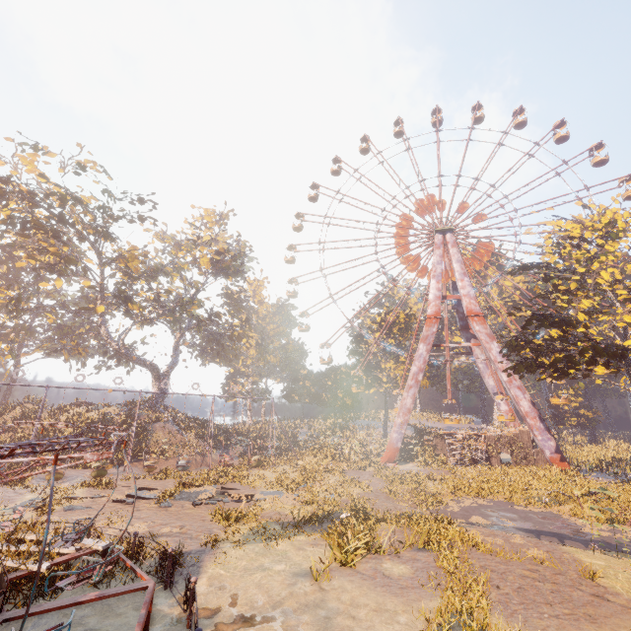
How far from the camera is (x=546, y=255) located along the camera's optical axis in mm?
23062

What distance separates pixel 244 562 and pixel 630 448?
58.3m

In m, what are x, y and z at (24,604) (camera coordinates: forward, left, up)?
(7.33, 6.77, -6.72)

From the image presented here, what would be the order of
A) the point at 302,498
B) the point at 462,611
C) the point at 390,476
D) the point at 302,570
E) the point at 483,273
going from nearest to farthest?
the point at 462,611, the point at 302,570, the point at 302,498, the point at 390,476, the point at 483,273

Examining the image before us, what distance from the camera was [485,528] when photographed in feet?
46.1

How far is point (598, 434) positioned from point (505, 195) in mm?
56083

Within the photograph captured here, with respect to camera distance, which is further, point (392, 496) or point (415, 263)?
point (415, 263)

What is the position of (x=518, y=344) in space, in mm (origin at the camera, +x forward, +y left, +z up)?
(23953, -15382, -2208)

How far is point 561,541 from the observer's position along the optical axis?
14.1 metres

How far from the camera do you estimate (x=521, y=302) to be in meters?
53.5

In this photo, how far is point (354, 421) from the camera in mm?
68500

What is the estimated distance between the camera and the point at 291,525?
1333 cm

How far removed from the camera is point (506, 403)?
3672cm

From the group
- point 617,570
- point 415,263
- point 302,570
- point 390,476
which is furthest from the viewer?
point 415,263

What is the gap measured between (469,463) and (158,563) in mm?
28545

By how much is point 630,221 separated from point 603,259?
3.18m

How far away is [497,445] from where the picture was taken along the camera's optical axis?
31609 mm

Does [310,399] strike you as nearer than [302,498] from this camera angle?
No

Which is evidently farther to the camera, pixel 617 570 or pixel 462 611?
pixel 617 570

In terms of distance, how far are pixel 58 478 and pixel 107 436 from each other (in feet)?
26.4

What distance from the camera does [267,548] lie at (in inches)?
432

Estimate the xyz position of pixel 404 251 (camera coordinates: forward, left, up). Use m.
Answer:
(43.53, -12.31, 8.77)

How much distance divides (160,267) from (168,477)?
2488cm
